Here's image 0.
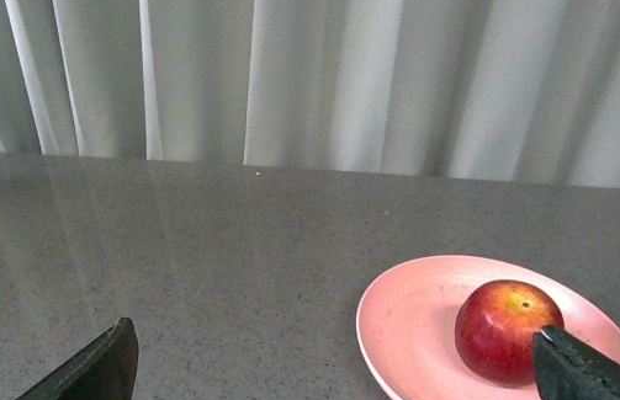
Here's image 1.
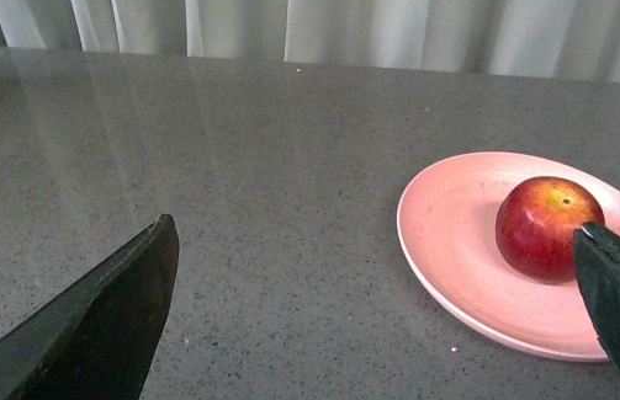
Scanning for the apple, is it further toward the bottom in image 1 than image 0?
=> No.
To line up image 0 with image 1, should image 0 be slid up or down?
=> Up.
